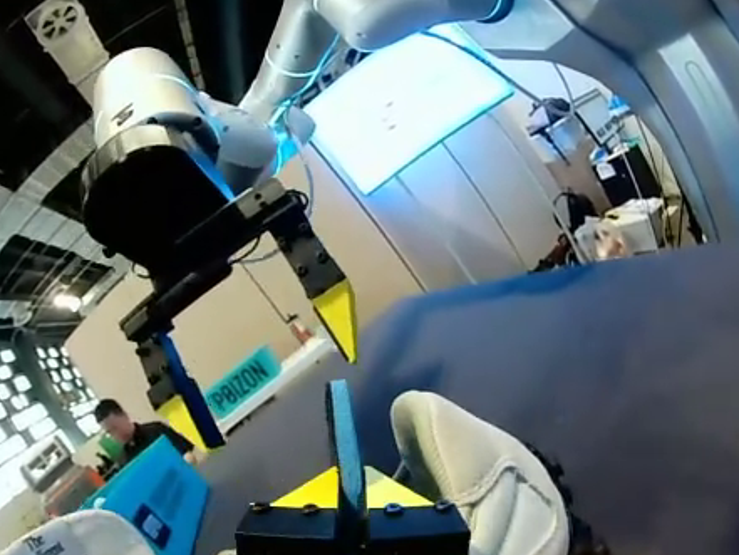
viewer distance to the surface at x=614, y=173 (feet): 6.3
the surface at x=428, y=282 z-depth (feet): 7.7
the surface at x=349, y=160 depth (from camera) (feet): 6.3
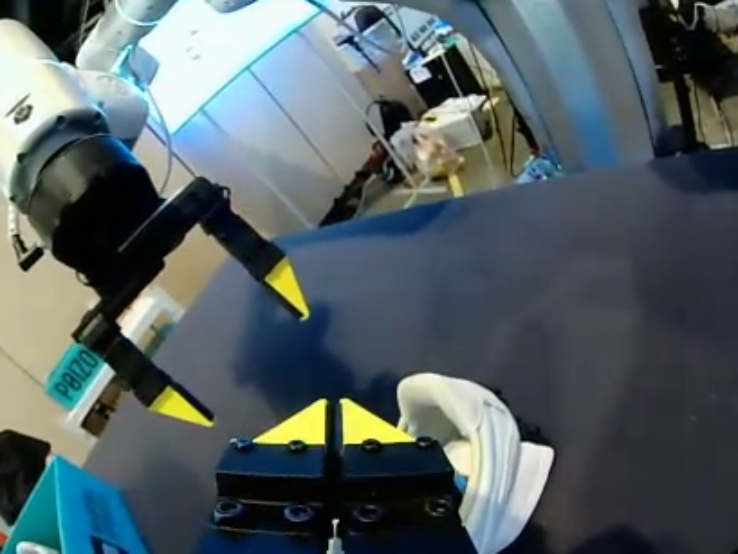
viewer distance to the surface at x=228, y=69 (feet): 5.2
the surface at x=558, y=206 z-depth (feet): 1.3
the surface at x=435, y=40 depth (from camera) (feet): 7.6
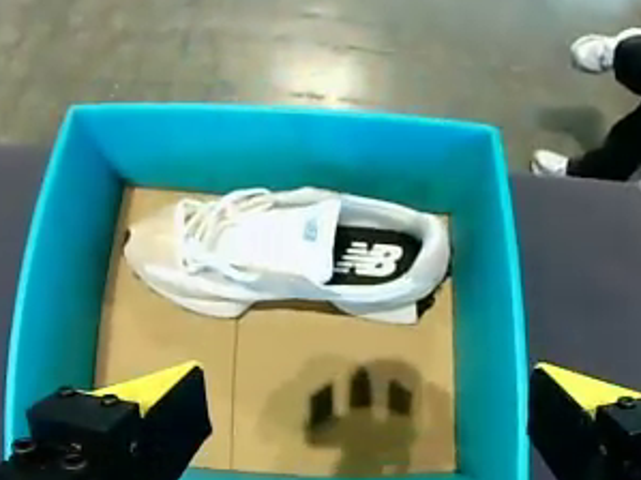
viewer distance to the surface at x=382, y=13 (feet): 5.4
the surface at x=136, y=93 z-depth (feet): 4.8
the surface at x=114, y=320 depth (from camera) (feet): 1.4
